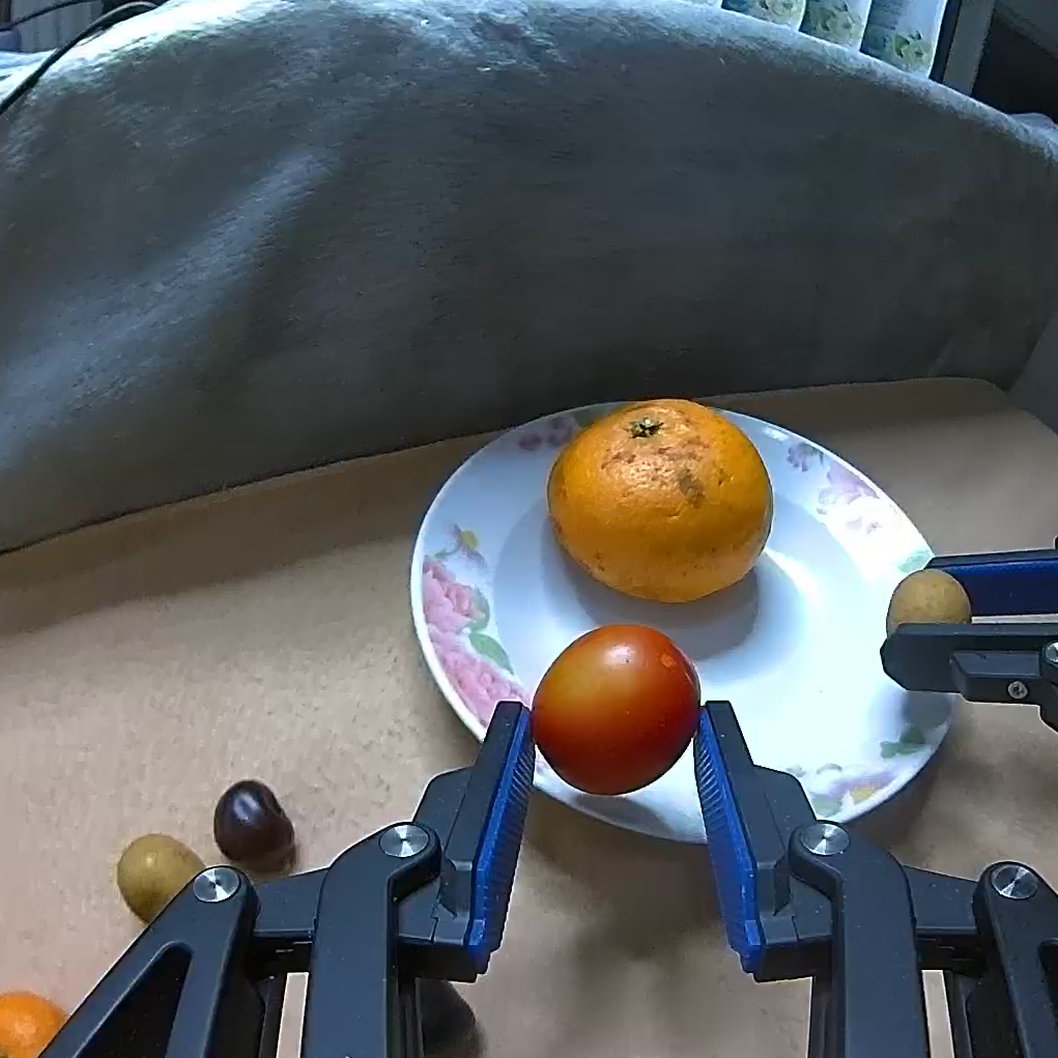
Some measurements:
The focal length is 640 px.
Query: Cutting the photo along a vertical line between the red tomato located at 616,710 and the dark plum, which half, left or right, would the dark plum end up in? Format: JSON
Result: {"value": "left"}
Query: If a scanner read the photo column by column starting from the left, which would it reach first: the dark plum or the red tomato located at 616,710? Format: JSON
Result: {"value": "the dark plum"}
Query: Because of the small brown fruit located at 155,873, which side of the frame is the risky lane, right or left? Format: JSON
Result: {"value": "left"}
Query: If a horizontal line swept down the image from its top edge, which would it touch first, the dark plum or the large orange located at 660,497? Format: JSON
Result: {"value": "the large orange"}
